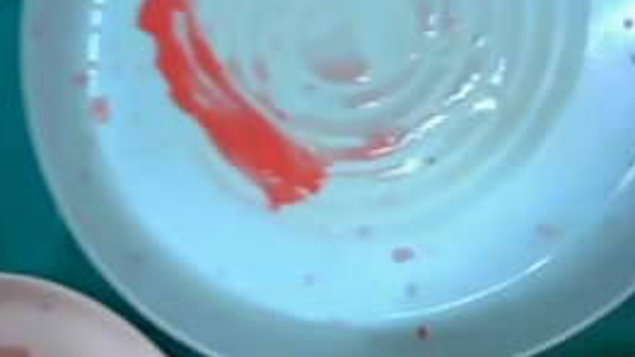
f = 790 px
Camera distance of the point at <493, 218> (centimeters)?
Estimated at 20.7 cm.

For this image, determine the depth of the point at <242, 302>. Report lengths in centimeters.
It's roughly 22.1 cm from the lens.

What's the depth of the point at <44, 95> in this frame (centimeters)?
Estimated at 22.8 cm.

